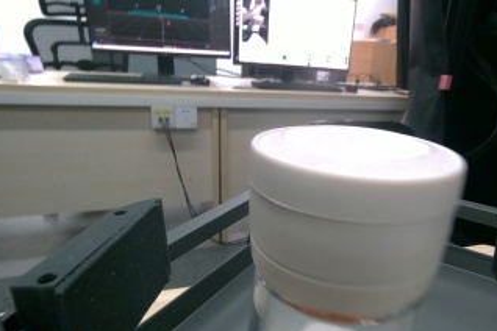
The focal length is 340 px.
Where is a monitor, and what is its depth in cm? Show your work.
Position in the image: (166, 28)
Opposite edges: (91, 37), (230, 37)
Apparent size = 230 - 91 = 139 px
Actual size ~ 61.5 cm
Distance = focal length * actual size / apparent size = 340 * 61.5 / 139 = 150.4 cm
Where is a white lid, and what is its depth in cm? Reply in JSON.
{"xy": [358, 186], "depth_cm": 8.5}
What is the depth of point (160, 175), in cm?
145.5
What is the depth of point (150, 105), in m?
1.32
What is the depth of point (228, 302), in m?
0.26
